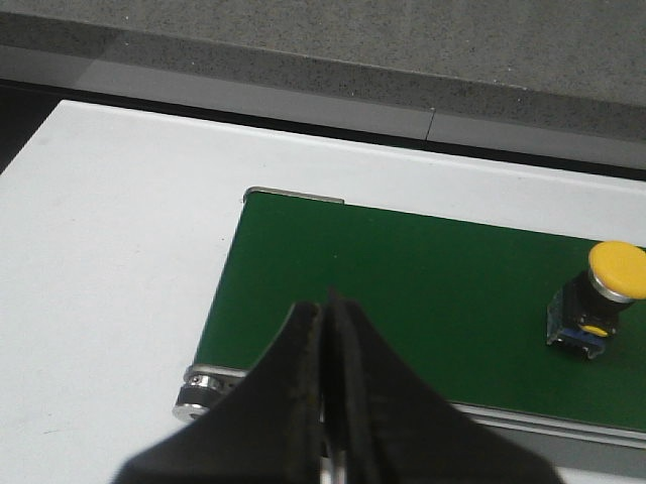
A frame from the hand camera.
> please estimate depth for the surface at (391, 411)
Depth: 3 inches.
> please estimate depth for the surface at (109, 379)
Depth: 14 inches.
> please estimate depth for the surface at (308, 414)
Depth: 3 inches.
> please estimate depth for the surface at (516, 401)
Depth: 12 inches.
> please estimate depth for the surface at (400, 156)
Depth: 22 inches.
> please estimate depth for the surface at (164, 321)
Depth: 15 inches.
